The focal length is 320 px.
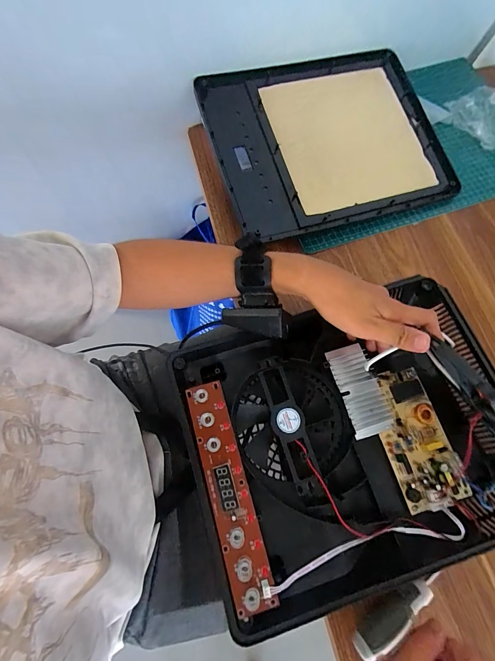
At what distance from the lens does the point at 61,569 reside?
0.24 metres

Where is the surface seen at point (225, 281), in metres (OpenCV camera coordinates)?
(-0.024, -0.051, 0.322)

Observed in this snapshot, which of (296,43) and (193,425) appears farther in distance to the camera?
(296,43)

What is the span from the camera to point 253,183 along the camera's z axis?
456mm

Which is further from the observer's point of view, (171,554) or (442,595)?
(171,554)

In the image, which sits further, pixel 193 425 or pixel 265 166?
pixel 265 166

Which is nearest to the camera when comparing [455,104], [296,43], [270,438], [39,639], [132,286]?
[39,639]

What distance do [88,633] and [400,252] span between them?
1.838 ft

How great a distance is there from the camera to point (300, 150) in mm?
462

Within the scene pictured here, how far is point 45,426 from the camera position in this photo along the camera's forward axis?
28.1 centimetres

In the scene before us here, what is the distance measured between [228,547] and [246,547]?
16 millimetres

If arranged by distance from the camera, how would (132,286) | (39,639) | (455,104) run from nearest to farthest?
1. (39,639)
2. (132,286)
3. (455,104)

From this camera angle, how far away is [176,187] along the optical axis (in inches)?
28.97

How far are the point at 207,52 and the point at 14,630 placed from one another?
0.61 metres

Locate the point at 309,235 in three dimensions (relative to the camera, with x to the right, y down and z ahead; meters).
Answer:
(0.087, -0.136, 0.447)

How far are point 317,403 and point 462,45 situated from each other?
700 mm

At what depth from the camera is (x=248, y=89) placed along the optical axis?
0.47 meters

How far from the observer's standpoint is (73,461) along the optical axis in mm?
305

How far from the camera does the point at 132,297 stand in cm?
34.1

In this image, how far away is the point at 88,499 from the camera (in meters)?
0.31

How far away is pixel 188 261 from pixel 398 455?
30.9cm

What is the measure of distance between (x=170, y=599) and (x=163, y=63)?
2.370 feet

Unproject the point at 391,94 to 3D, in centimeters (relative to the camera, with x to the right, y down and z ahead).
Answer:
(22.9, -37.8, 49.9)
